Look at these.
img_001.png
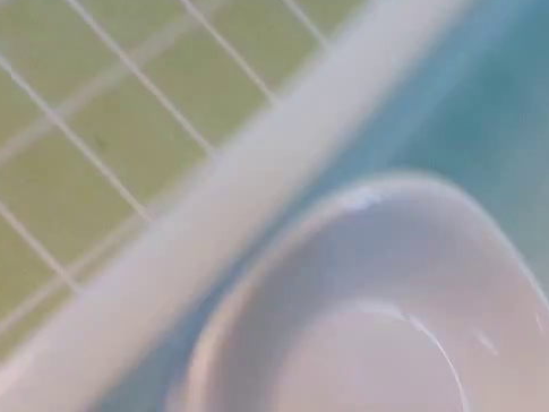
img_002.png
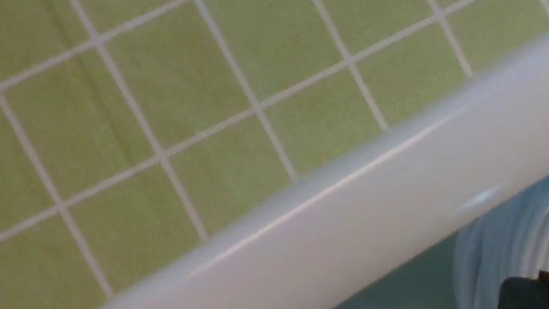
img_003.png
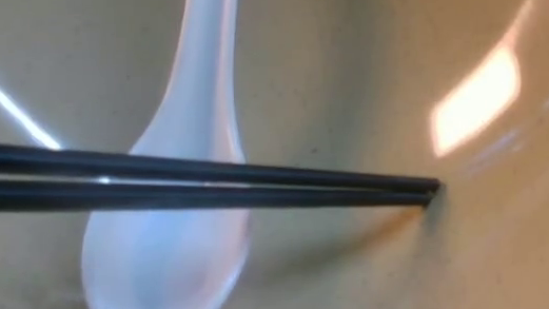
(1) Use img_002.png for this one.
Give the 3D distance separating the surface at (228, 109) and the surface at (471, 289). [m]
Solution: ~0.110 m.
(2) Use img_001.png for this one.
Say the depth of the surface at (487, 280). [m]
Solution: ~0.303 m.
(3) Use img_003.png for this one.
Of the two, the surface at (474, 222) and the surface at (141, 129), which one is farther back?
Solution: The surface at (141, 129).
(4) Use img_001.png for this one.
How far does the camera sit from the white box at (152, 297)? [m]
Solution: ~0.253 m.
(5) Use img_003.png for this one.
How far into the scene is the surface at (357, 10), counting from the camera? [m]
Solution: ~0.277 m.
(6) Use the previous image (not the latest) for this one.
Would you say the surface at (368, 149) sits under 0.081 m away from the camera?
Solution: Nope.
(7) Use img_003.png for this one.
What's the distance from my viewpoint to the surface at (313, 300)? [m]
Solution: ~0.251 m.
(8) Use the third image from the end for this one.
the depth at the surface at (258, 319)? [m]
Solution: ~0.279 m.
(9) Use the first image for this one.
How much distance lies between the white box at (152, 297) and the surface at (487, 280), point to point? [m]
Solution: ~0.105 m.
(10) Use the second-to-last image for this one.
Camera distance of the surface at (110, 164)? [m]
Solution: ~0.255 m.
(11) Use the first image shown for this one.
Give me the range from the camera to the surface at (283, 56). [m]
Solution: ~0.459 m.
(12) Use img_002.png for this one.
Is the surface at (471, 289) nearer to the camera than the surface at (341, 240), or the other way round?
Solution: The surface at (341, 240).
